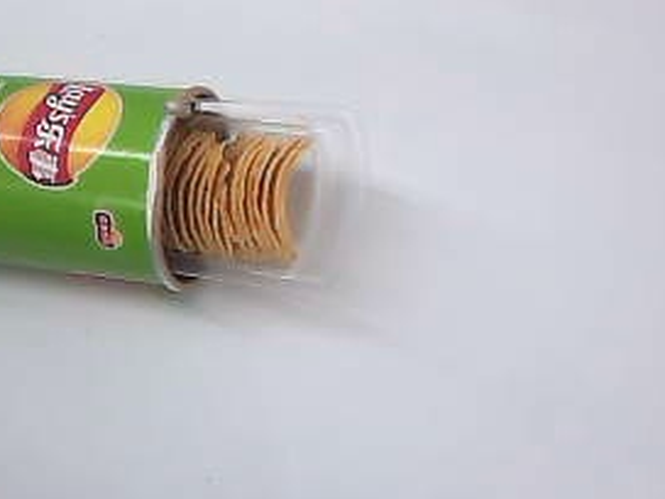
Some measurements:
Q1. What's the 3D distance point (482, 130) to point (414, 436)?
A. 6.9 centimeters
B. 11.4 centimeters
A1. B. 11.4 centimeters

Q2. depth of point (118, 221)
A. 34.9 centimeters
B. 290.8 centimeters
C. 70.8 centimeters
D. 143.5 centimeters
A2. A. 34.9 centimeters

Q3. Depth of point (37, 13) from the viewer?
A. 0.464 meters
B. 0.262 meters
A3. A. 0.464 meters

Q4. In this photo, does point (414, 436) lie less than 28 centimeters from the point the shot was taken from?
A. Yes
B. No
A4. B. No

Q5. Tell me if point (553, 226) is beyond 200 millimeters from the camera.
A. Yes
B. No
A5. A. Yes

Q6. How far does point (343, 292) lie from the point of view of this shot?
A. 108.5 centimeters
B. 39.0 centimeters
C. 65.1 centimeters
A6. B. 39.0 centimeters

